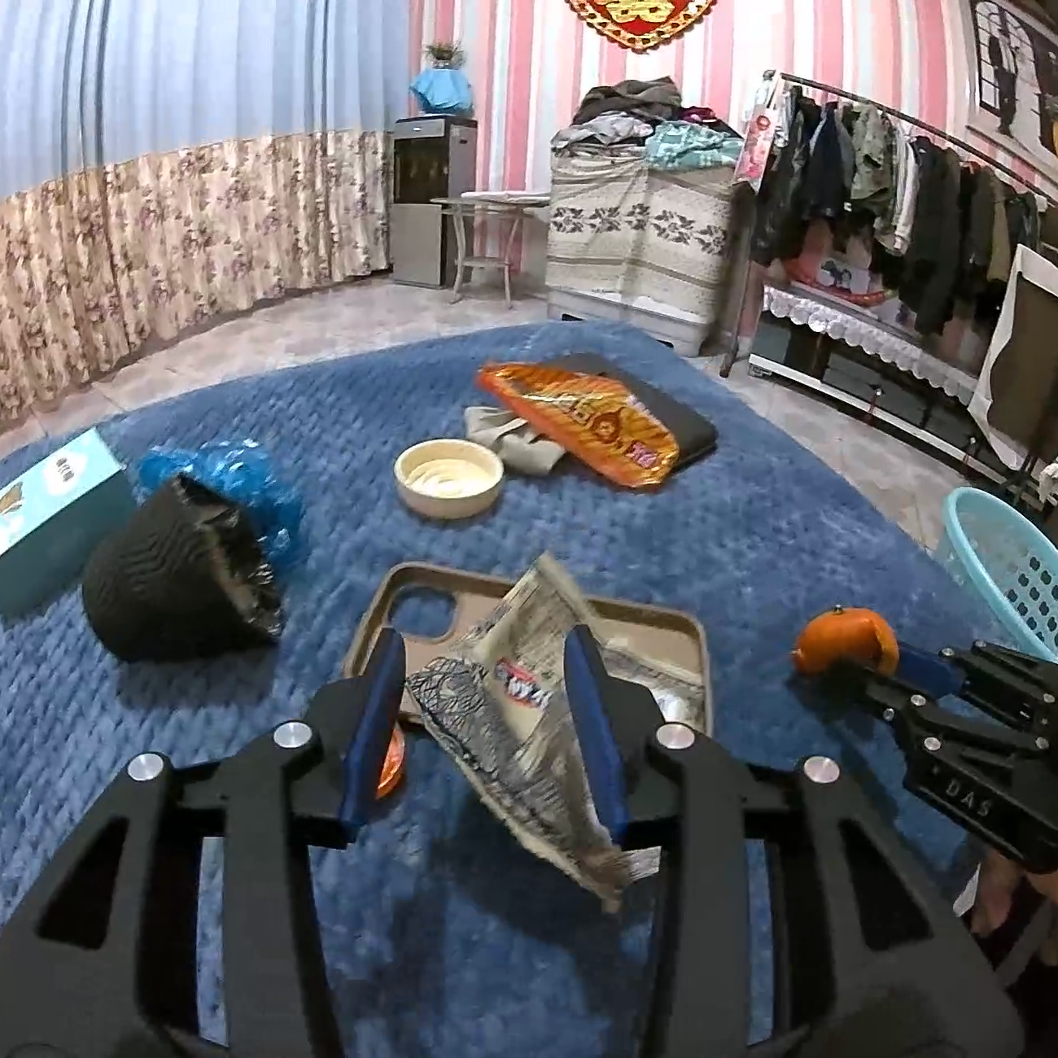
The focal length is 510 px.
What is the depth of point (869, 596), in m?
0.234
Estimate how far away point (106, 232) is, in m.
1.416
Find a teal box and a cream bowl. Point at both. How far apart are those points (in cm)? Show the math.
Teal box: pixel (61, 534), depth ~ 20.9 cm
Cream bowl: pixel (445, 479), depth ~ 29.7 cm
Gap in the image plane ~ 21.8 cm
Depth gap = 29.7 - 20.9 = 8.8 cm
Straight-line distance = sqrt(gap in the image plane**2 + depth gap**2) = sqrt(21.8**2 + 8.8**2) = 23.5 cm
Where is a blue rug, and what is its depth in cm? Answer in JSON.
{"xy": [459, 946], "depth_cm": 11.8}
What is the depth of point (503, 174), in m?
2.340
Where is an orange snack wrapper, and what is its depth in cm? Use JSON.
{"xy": [590, 417], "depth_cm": 31.2}
